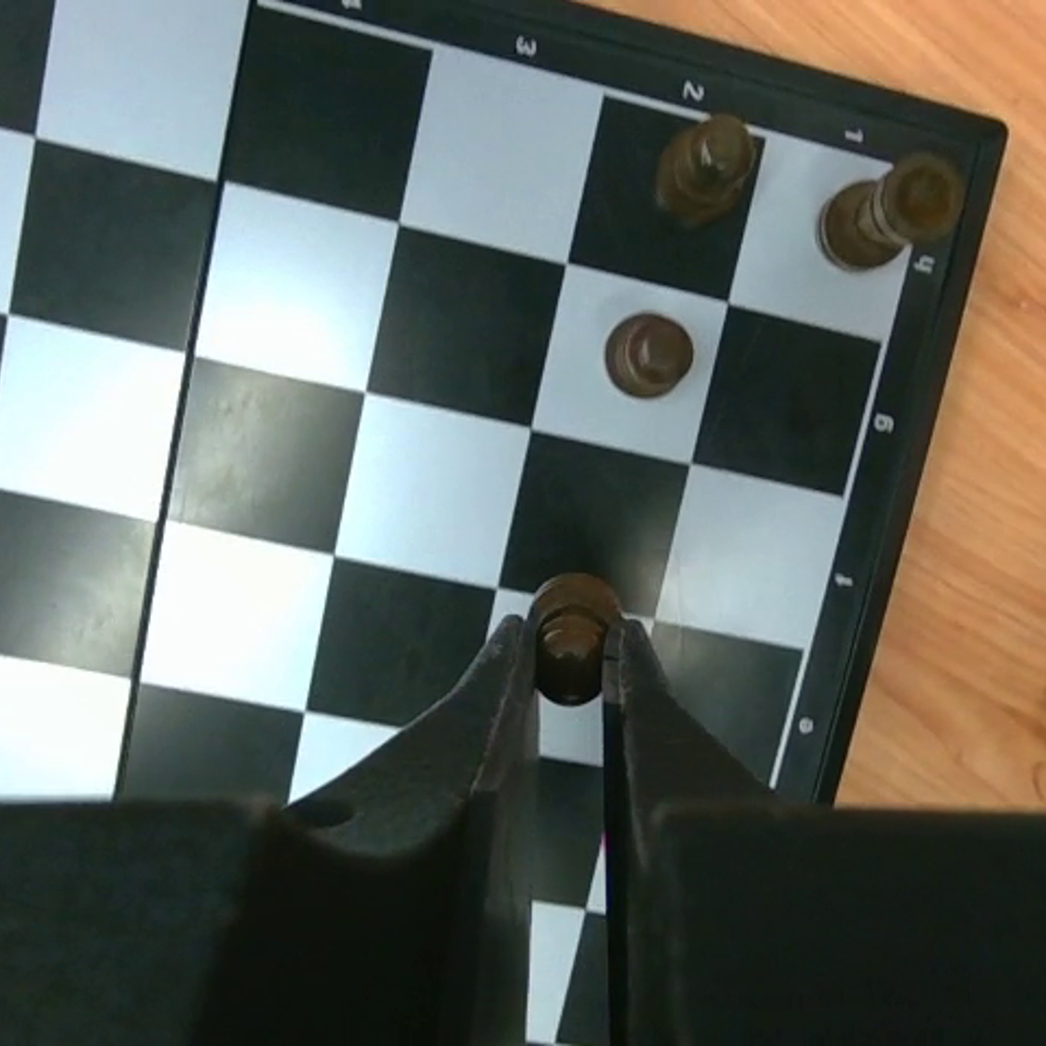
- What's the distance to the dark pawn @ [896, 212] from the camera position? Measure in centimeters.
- Looks like 15 centimetres.
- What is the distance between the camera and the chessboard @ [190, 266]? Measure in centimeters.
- The camera is 17 centimetres from the chessboard @ [190, 266].
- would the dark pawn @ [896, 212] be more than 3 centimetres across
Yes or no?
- No.
